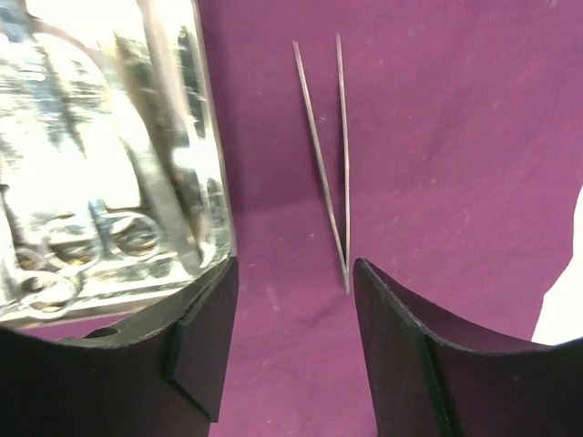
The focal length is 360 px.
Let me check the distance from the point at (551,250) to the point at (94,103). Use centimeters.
26.7 cm
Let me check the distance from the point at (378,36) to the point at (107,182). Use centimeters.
13.0 cm
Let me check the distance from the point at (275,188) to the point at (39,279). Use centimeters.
11.9 cm
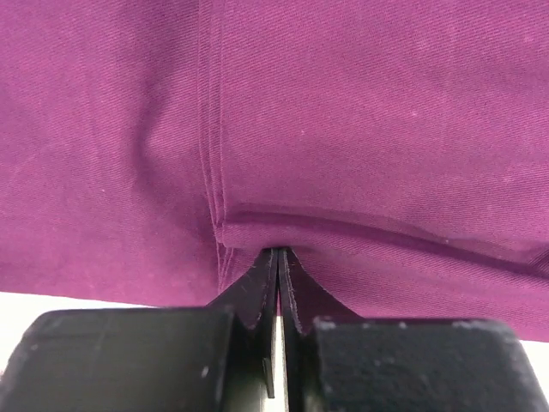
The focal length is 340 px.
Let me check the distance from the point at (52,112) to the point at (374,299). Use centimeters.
15.1 cm
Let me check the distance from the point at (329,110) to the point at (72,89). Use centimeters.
8.9 cm
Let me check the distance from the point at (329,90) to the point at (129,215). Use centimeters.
9.6 cm
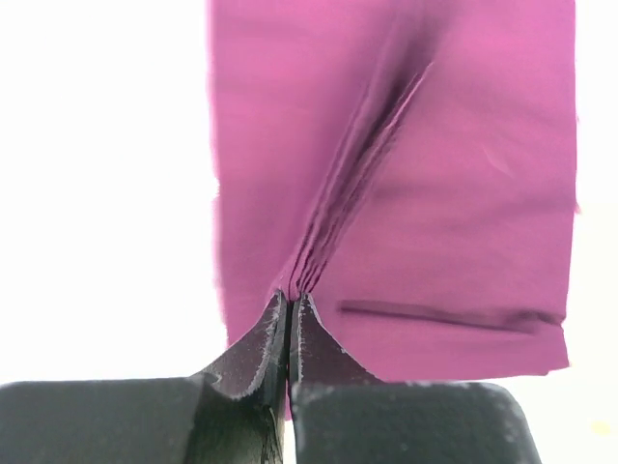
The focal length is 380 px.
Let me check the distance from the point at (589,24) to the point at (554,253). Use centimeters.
16.8 cm
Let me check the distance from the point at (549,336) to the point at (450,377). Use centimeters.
8.6 cm
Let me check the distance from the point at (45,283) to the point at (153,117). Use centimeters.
13.7 cm
